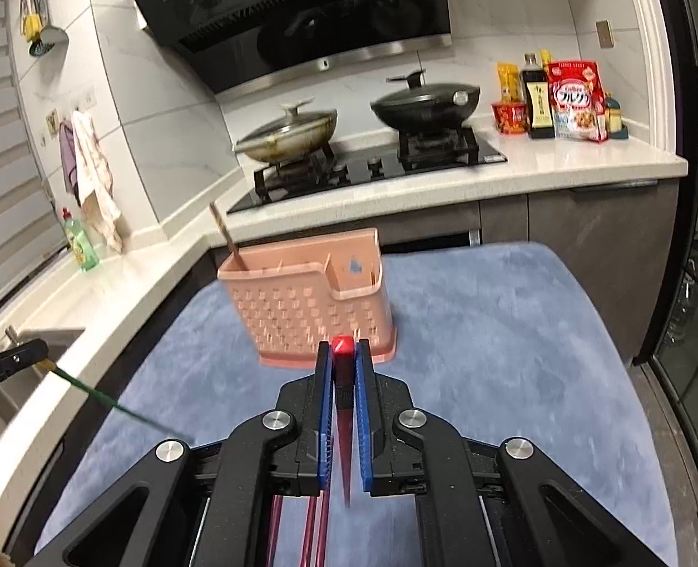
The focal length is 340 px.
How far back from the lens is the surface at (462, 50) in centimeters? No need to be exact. Roughly 97cm.
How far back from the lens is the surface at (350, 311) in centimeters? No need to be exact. Roughly 38cm.
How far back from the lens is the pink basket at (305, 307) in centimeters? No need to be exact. Roughly 38cm.
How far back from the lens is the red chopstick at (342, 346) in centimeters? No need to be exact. Roughly 11cm.
